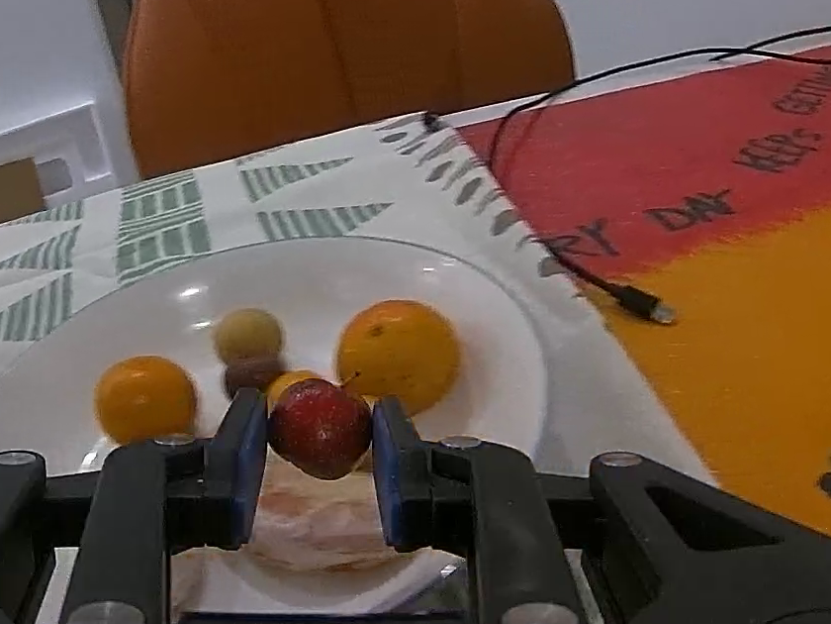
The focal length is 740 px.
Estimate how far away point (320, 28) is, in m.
0.783
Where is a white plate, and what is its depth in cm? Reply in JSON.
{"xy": [312, 285], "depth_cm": 30.8}
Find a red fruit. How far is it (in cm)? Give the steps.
Location: (317, 424)
Opposite edges: (295, 464), (344, 391)
Span in the image = sqrt((344 - 295)^2 + (464 - 391)^2) = 88 px
Real span: about 1.6 cm
Depth = focal length * real span / span in the image = 740 * 1.6 / 88 = 13.5 cm
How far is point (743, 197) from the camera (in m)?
0.353
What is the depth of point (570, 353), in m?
0.253
